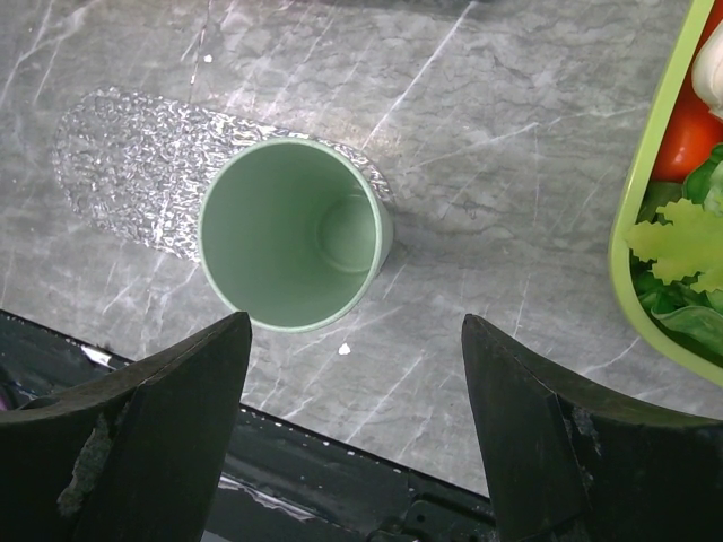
Could you estimate how far the point at (495, 300) is from the camera (mm)? Roughly is fine.
Answer: Approx. 312mm
Could you estimate how far the point at (295, 480) is from the camera (mm)? Roughly is fine.
Answer: Approx. 355mm
Could you estimate how far the point at (25, 186) is from the camera (mm)? Roughly is fine.
Answer: Approx. 381mm
Could you estimate how far the point at (144, 514) is from the camera (mm)? Roughly is fine.
Answer: Approx. 81mm
Could you estimate how far the point at (437, 186) is from the camera (mm)? Roughly is fine.
Answer: Approx. 312mm
Could you estimate how far the point at (181, 351) is from the camera (mm)? Roughly is fine.
Answer: Approx. 105mm
Say whether the point at (301, 82) is located less than 700mm from the camera that shot this.
Answer: Yes
Distance from the point at (144, 514) to the point at (437, 186) (mm)? Roughly is fine.
Answer: Approx. 268mm
